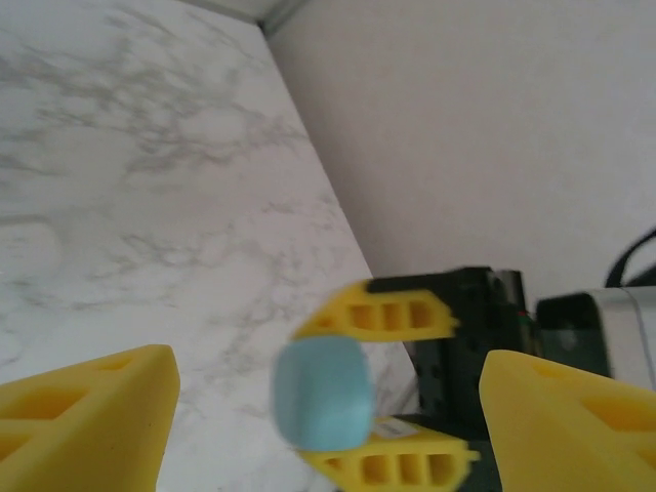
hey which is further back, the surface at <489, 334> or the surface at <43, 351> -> the surface at <43, 351>
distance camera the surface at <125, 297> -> 0.38 metres
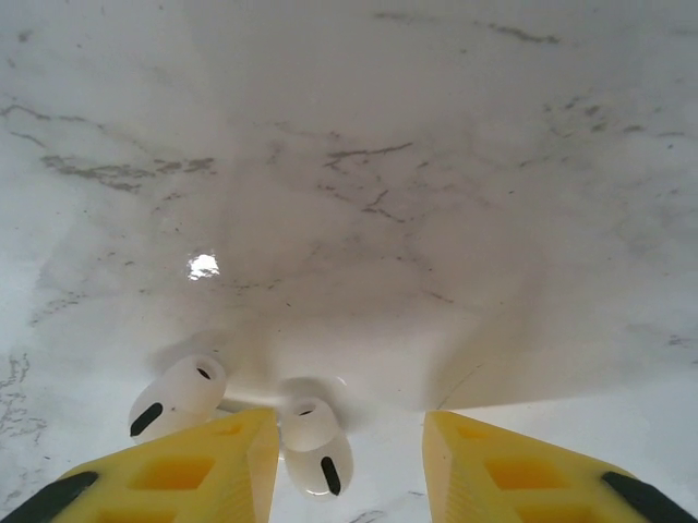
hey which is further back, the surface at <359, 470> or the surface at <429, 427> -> the surface at <359, 470>
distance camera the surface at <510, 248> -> 0.08 metres
